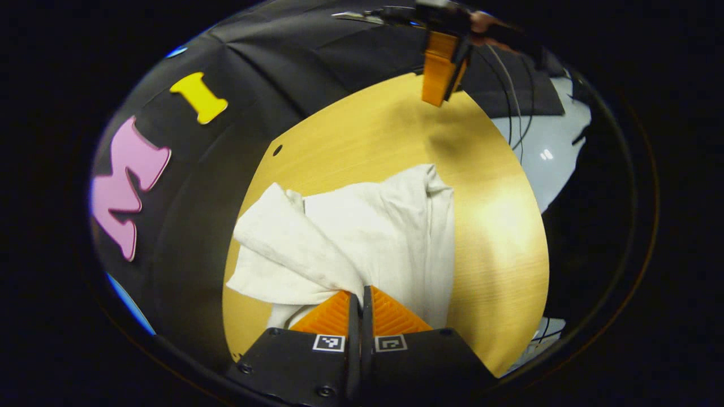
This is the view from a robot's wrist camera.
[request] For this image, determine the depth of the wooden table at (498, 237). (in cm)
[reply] 14 cm
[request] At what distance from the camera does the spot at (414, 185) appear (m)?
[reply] 0.18 m
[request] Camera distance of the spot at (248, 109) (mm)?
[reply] 511 mm
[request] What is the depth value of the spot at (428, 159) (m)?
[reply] 0.23 m
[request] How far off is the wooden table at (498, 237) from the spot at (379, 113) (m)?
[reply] 0.34 m
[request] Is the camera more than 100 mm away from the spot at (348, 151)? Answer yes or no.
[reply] yes
